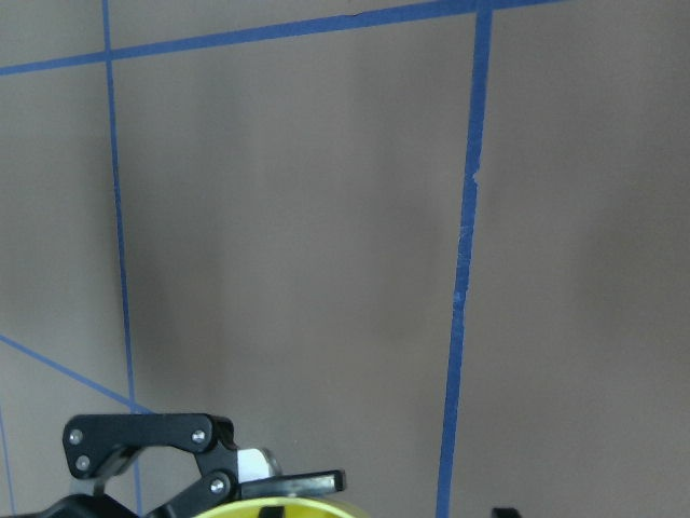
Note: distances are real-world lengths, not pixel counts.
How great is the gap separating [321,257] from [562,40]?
22.3cm

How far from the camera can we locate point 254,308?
0.457m

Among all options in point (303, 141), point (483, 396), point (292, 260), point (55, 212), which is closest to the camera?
point (483, 396)

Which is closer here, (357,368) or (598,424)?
(598,424)

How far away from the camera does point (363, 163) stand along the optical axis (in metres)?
0.366

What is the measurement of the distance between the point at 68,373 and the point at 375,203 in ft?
1.819

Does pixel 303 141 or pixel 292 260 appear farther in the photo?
pixel 292 260

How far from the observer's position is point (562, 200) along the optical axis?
0.294 m

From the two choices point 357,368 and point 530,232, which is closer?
point 530,232

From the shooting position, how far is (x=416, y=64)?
0.331 metres

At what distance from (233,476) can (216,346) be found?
12.68 inches

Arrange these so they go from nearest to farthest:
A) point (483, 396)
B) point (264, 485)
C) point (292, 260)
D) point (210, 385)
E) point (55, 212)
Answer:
point (264, 485) < point (483, 396) < point (292, 260) < point (210, 385) < point (55, 212)

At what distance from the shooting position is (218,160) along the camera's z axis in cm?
45.1

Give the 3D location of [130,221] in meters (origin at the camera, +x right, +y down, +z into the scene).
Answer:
(-0.234, -0.039, 0.544)

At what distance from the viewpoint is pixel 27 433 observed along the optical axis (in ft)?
2.633

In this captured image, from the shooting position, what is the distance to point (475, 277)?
332mm

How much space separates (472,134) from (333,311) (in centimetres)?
17.6

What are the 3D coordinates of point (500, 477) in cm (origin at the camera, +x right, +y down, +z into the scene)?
(10.8, 15.3, 34.5)

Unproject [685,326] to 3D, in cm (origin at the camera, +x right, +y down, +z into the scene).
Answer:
(18.5, 3.8, 26.9)

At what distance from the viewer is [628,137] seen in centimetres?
27.0

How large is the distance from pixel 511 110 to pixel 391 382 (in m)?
0.213

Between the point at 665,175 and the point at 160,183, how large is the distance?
0.432 meters

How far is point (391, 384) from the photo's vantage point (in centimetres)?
38.5
